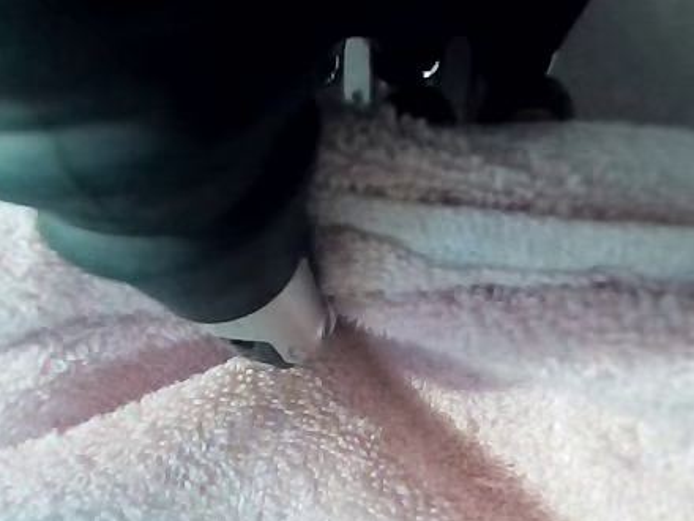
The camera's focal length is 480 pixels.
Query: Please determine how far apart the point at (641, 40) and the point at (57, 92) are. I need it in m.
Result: 0.104 metres
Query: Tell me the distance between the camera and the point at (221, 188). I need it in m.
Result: 0.064 metres
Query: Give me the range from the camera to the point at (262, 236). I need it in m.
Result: 0.076 metres
